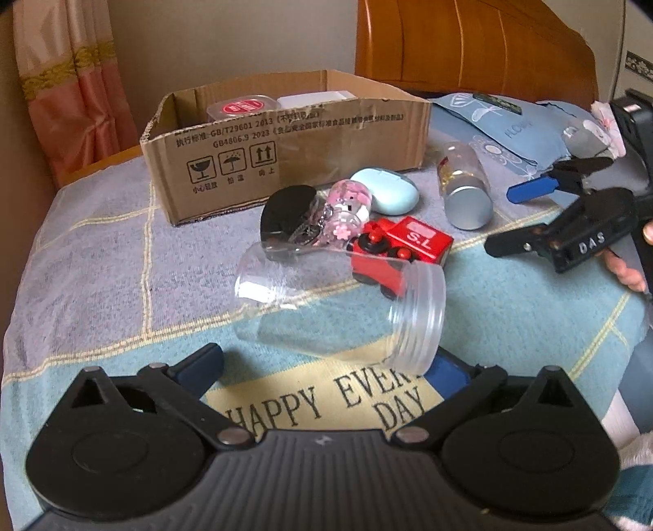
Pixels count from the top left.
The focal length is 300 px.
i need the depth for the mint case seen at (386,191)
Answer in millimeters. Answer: The mint case seen at (386,191) has a depth from the camera of 230 millimeters.
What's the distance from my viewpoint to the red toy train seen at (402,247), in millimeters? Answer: In this image, the depth of the red toy train seen at (402,247) is roughly 168 millimeters.
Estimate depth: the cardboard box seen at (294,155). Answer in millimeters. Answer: The camera sees the cardboard box seen at (294,155) at a depth of 229 millimeters.
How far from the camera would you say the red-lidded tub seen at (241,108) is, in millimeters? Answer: The red-lidded tub seen at (241,108) has a depth from the camera of 270 millimeters.
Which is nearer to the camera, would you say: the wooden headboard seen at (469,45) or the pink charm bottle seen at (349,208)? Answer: Between the wooden headboard seen at (469,45) and the pink charm bottle seen at (349,208), the lens is nearest to the pink charm bottle.
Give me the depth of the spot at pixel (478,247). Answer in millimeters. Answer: In this image, the depth of the spot at pixel (478,247) is roughly 215 millimeters.
